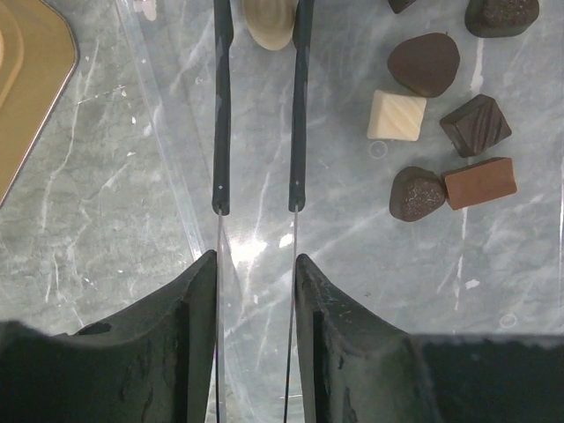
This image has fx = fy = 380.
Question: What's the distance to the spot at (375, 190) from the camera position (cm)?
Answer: approx. 23.4 centimeters

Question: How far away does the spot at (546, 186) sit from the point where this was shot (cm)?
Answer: approx. 22.9 centimeters

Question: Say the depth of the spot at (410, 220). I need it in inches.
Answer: approx. 8.8 inches

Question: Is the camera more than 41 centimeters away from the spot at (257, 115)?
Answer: nope

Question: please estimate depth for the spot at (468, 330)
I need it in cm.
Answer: approx. 26.4 centimeters

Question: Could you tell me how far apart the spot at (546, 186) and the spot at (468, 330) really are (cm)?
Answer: approx. 10.8 centimeters

